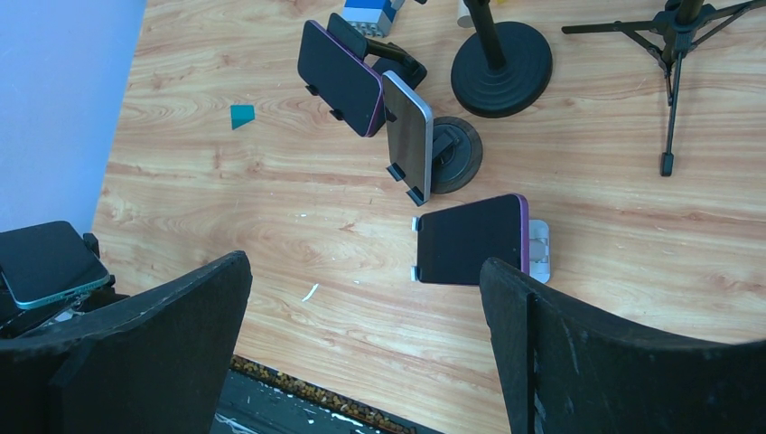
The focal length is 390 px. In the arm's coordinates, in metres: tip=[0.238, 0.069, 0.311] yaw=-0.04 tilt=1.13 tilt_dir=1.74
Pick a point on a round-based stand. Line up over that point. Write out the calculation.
Round-based stand: at (496, 90)
Where the gripper would land: (492, 284)
Gap right in the image: about 0.023 m
Gap up in the image: about 0.211 m
Image right, in the arm's axes = (cos(yaw), sin(yaw)) = (cos(-0.04), sin(-0.04)) = (0.999, -0.040)
Image up, in the arm's axes = (-sin(yaw), cos(yaw)) = (0.040, 0.999)
Move = gap right * image right + gap up * image up = 0.023 * (0.999, -0.040) + 0.211 * (0.040, 0.999) = (0.031, 0.210) m
Goal = tip + move = (0.238, 0.069) + (0.031, 0.210) = (0.269, 0.279) m
Length of the move = sqrt(0.031^2 + 0.210^2) = 0.212 m
Lined up already (within 0.02 m)? 0.212 >= 0.02, so no
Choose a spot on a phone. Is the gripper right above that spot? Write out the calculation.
Phone: at (51, 268)
Where the gripper would land: (492, 284)
Gap right in the image: about -0.397 m
Gap up in the image: about 0.017 m
Image right, in the arm's axes = (cos(yaw), sin(yaw)) = (cos(-0.04), sin(-0.04)) = (0.999, -0.040)
Image up, in the arm's axes = (-sin(yaw), cos(yaw)) = (0.040, 0.999)
Move = gap right * image right + gap up * image up = -0.397 * (0.999, -0.040) + 0.017 * (0.040, 0.999) = (-0.396, 0.033) m
Goal = tip + move = (0.238, 0.069) + (-0.396, 0.033) = (-0.158, 0.102) m
Length of the move = sqrt((-0.396)^2 + 0.033^2) = 0.397 m
Lined up (within 0.02 m)? 0.397 >= 0.02, so no
